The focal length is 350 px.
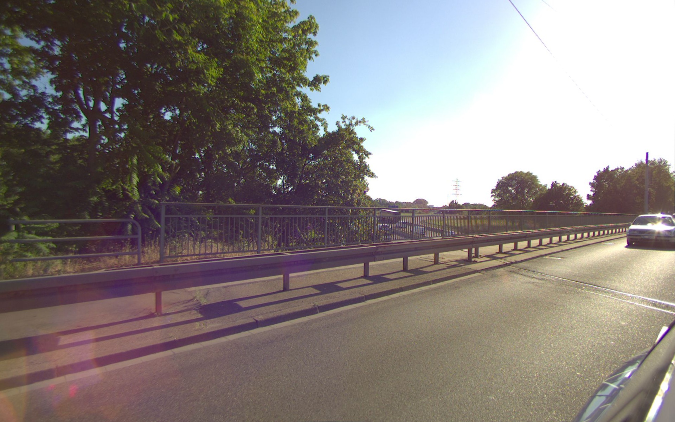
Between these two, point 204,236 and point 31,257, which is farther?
point 204,236

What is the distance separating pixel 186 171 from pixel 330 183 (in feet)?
19.8

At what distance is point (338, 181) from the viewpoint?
47.7 feet

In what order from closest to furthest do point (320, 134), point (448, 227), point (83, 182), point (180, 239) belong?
point (83, 182), point (180, 239), point (448, 227), point (320, 134)

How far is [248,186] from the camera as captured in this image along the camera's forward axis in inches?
560

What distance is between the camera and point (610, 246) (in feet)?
46.1

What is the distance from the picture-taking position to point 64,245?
7.73m

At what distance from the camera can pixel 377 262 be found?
27.7 ft

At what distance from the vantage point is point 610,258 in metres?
10.6

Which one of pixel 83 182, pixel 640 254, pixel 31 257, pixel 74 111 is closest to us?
pixel 31 257

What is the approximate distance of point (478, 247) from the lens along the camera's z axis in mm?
10555

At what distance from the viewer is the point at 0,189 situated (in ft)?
42.0

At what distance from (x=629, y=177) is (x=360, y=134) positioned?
7674 cm

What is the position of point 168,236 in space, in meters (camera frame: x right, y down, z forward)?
(-4.28, 0.73, 9.08)

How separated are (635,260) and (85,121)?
15.9m

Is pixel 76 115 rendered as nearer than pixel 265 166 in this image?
Yes

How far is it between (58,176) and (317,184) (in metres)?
9.52

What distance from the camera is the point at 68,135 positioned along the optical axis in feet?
42.4

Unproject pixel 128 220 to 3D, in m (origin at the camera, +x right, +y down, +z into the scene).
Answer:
(-5.02, 0.32, 8.57)

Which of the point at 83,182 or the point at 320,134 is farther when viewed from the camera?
the point at 320,134

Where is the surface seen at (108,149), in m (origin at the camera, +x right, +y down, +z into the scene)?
(-5.27, -1.28, 8.17)

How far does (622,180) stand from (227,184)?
281 feet

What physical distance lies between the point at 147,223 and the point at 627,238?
22.2m
